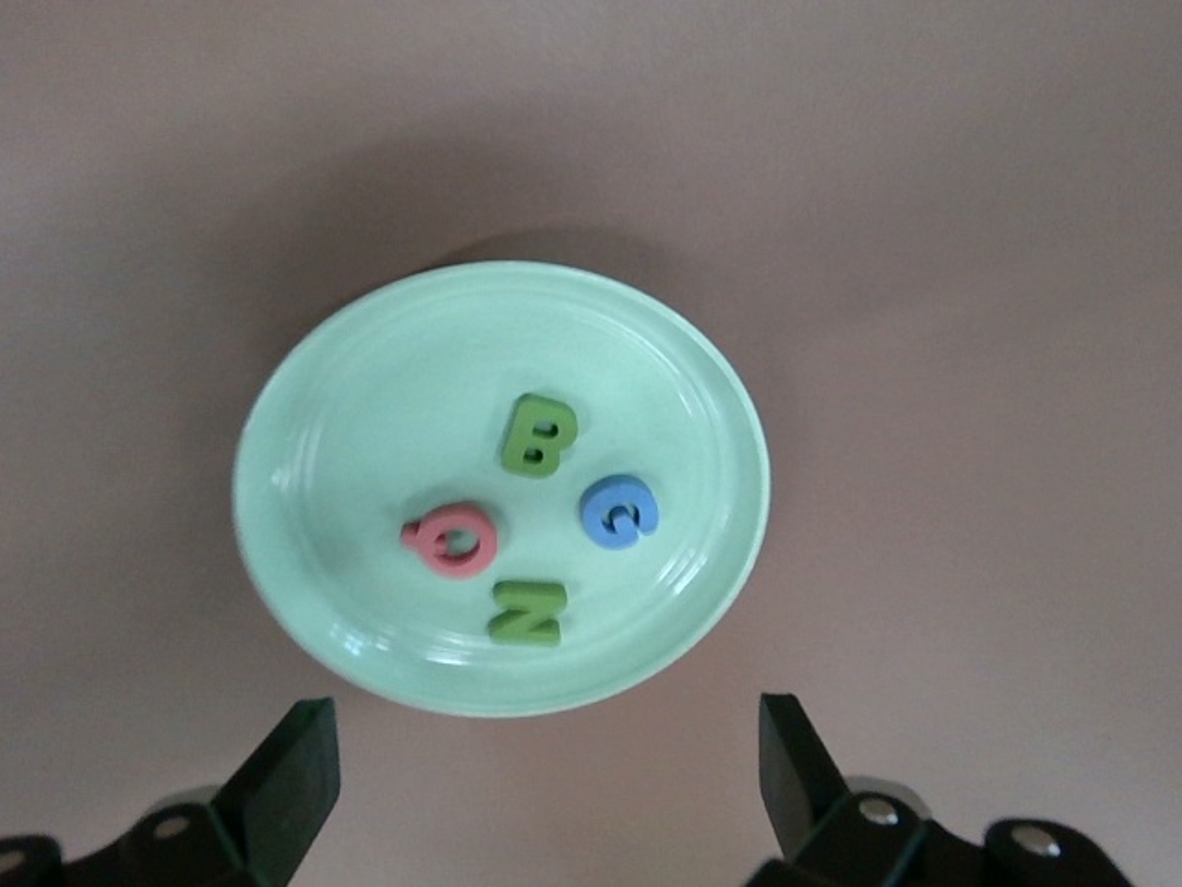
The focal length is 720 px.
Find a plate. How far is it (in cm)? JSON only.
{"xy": [351, 444], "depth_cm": 27.0}
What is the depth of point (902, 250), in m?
0.264
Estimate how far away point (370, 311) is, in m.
0.231
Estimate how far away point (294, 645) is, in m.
0.315
